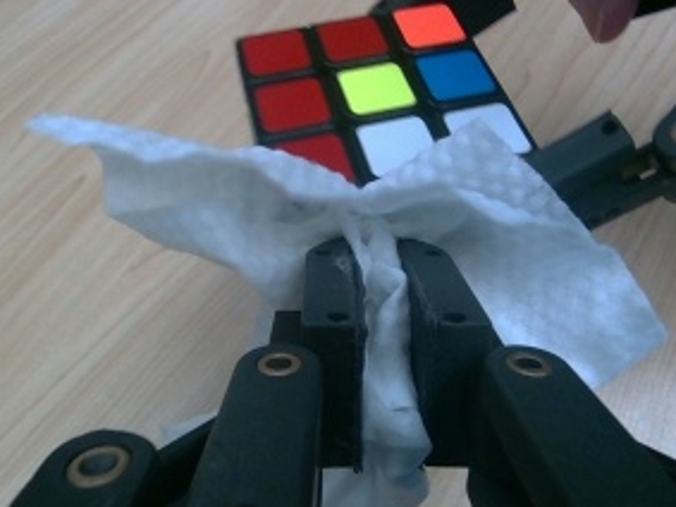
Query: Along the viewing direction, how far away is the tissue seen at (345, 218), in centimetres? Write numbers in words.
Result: Nine centimetres
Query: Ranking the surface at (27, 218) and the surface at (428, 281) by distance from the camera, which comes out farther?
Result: The surface at (27, 218)
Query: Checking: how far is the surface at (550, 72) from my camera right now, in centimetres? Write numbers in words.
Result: Twenty-six centimetres
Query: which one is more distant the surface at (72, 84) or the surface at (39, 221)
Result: The surface at (72, 84)
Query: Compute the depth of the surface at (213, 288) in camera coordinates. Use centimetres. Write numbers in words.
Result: Twenty-one centimetres
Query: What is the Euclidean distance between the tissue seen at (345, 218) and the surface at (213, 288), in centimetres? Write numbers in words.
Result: Thirteen centimetres
